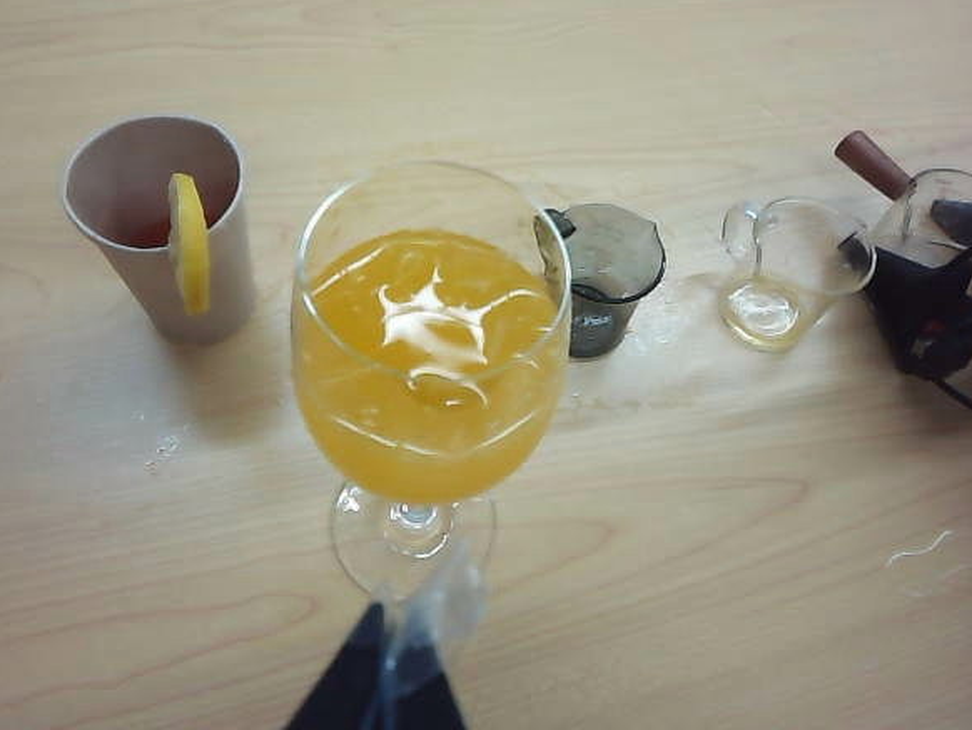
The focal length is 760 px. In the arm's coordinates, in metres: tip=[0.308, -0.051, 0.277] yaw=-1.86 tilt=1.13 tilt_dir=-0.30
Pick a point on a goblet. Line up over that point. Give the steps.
Goblet: at (433, 353)
Spot straight below the gripper: below the image
Error right in the image ≈ 0.002 m
Error up in the image ≈ 0.084 m
Image right, in the arm's axes = (cos(yaw), sin(yaw)) = (cos(-1.86), sin(-1.86)) = (-0.285, -0.958)
Image up, in the arm's axes = (-sin(yaw), cos(yaw)) = (0.958, -0.285)
Move = error right × image right + error up × image up = 0.002 × (-0.285, -0.958) + 0.084 × (0.958, -0.285) = (0.080, -0.026) m
Target = tip + move = (0.308, -0.051) + (0.080, -0.026) = (0.388, -0.077) m
Distance to move = √(0.080² + (-0.026)²) = 0.084 m
Lined up before moving (within 0.02 m)? 0.084 ≥ 0.02, so no
